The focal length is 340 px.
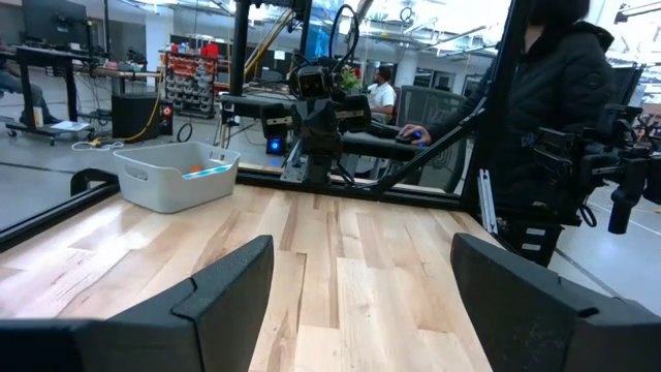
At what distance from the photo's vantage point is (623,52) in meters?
3.593

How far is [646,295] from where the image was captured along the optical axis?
7.284 feet

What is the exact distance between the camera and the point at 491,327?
0.276ft

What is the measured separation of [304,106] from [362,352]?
15.71 inches

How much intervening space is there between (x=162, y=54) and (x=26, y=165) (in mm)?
2394

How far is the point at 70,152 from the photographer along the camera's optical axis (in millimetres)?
3576

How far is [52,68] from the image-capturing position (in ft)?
12.278

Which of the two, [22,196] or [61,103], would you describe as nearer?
[22,196]

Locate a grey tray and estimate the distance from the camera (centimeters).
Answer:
[176, 174], 55.0 centimeters

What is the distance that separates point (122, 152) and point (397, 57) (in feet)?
14.843

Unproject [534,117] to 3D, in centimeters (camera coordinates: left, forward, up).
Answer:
(-51.2, 84.5, 18.4)

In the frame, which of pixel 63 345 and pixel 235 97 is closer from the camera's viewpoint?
pixel 63 345

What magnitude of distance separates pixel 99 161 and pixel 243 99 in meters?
3.045

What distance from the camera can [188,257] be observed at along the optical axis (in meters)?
0.441

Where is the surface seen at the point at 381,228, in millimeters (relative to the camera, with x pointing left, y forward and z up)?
(-90, 627, -74)

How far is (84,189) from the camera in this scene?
1.943 ft

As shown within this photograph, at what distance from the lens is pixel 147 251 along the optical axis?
1.447 feet

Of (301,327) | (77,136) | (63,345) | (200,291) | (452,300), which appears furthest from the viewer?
(77,136)
